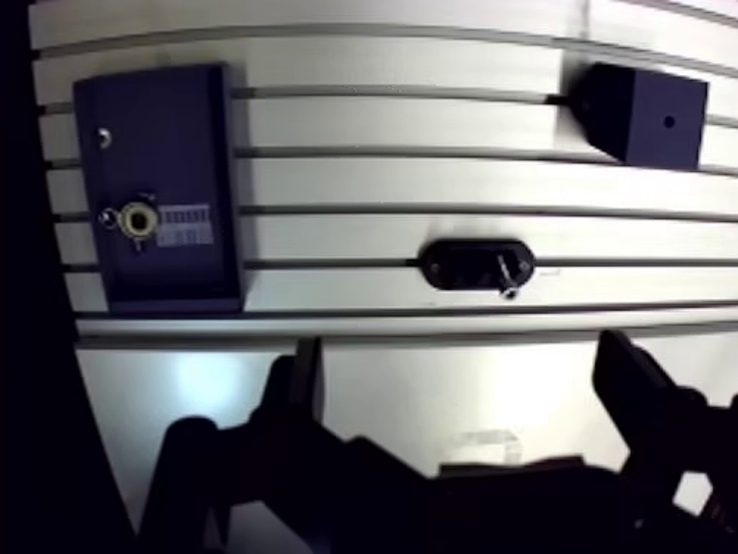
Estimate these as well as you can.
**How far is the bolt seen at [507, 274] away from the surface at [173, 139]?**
11.9 inches

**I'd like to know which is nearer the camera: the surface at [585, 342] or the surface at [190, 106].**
The surface at [190, 106]

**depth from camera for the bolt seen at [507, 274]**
18.8 inches

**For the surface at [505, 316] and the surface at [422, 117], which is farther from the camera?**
The surface at [505, 316]

